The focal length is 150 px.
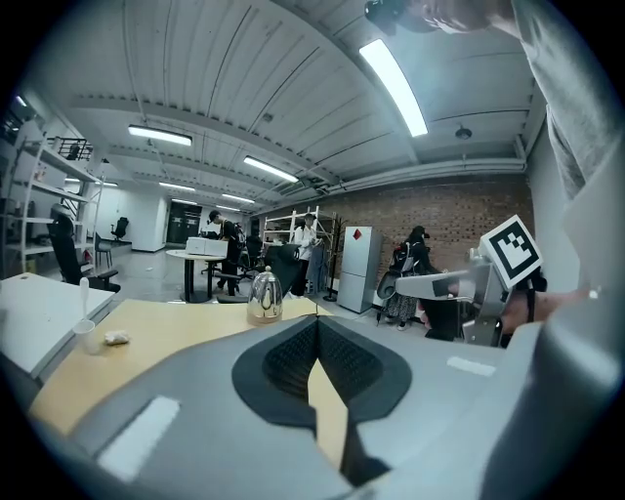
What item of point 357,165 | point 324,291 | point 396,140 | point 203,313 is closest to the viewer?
point 203,313

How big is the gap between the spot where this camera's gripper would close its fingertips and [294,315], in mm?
644

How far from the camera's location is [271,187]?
4218mm

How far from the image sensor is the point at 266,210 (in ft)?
17.715

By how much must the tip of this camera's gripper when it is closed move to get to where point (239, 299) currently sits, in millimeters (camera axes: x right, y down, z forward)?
(-446, 263, 672)

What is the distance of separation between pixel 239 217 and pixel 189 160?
108.27 inches

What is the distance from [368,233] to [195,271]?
4194 millimetres

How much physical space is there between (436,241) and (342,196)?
2349 millimetres

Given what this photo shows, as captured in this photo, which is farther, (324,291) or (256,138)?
(324,291)

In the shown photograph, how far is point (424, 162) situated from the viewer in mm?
2175

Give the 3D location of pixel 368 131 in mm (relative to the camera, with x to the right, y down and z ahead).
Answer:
(822, -1738, 1833)

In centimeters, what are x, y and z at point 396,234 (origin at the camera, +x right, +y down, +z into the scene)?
(156.0, -20.2, 257.2)

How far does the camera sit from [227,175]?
11.217 feet

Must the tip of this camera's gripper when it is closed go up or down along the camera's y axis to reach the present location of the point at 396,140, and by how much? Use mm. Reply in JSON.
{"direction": "up", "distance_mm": 1733}

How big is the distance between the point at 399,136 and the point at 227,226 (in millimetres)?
2987

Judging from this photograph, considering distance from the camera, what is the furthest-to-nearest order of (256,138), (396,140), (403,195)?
(403,195) → (256,138) → (396,140)

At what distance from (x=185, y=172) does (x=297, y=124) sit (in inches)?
151.74

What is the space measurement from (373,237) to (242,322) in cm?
234.4

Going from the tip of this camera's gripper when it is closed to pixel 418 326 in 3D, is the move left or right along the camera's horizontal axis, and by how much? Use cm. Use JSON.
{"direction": "right", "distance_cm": 164.7}

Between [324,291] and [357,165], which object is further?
[324,291]

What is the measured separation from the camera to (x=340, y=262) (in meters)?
3.363

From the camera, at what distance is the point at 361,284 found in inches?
92.99

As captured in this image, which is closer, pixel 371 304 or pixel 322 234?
pixel 371 304

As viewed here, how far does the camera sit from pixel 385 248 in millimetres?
2717

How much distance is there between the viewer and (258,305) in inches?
21.16

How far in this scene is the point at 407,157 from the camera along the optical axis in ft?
7.259

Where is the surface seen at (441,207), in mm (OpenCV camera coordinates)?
(2169, -648, 2007)
